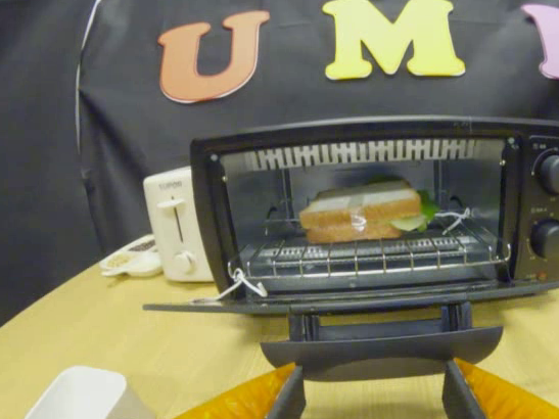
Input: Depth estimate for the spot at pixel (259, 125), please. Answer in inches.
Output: Close to 30.4 in.
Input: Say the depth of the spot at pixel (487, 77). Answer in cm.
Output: Somewhere near 62.9 cm.
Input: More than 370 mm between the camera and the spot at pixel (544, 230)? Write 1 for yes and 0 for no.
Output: 0
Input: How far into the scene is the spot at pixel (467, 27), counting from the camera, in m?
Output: Somewhere near 0.635 m.
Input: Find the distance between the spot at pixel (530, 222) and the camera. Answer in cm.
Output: Close to 21.5 cm.
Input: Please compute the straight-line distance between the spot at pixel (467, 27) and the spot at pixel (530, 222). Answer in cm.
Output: I'd say 73.8 cm.
